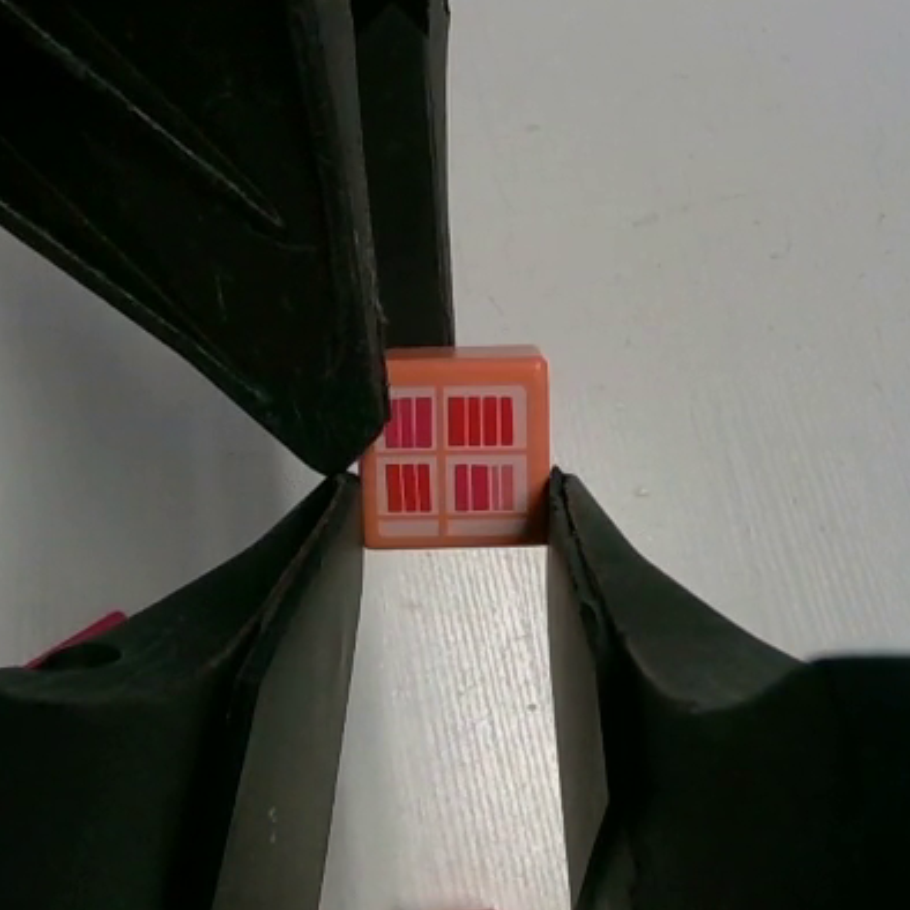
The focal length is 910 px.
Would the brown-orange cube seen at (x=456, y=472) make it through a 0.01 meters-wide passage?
No.
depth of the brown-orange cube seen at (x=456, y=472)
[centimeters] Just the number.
14.1
